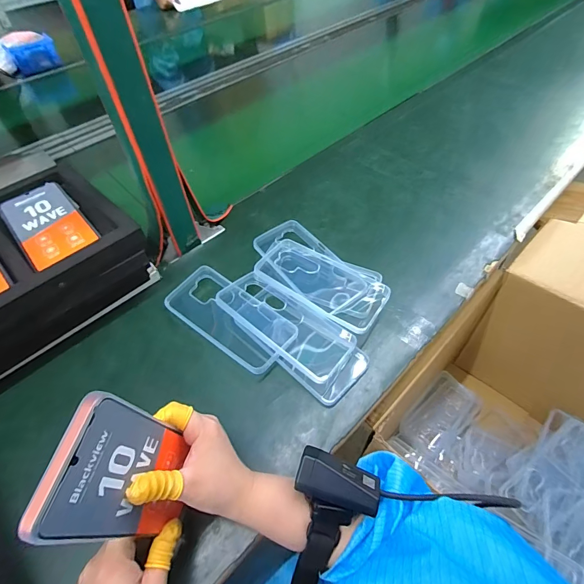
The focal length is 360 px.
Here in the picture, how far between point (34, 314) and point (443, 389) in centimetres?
70.7

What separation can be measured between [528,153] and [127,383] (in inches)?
31.40

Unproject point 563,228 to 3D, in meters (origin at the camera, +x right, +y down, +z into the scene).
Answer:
(0.485, -0.113, 0.645)

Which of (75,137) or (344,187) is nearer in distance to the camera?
(344,187)

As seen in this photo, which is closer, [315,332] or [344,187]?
[315,332]

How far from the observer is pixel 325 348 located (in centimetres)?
47.3

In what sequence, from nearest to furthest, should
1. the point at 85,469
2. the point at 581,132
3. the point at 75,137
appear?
the point at 85,469, the point at 581,132, the point at 75,137

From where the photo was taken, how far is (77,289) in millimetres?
423

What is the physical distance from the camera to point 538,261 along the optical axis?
60.8cm

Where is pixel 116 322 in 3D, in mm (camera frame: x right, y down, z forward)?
(-239, 41, 492)

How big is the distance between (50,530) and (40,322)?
0.284 m

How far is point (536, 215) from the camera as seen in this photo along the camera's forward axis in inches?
23.39

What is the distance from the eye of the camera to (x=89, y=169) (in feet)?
2.710

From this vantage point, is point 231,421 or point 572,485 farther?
point 572,485

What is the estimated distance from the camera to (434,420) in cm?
71.1

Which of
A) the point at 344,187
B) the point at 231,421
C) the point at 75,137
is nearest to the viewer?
the point at 231,421

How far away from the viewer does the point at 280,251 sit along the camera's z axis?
53.1 centimetres

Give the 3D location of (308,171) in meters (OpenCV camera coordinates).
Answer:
(0.030, -0.225, 0.674)

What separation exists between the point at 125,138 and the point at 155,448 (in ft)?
1.124

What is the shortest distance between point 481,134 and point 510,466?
0.634 metres

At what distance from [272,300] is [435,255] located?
252mm

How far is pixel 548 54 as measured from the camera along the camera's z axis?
97.8cm

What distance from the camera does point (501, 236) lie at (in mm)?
558
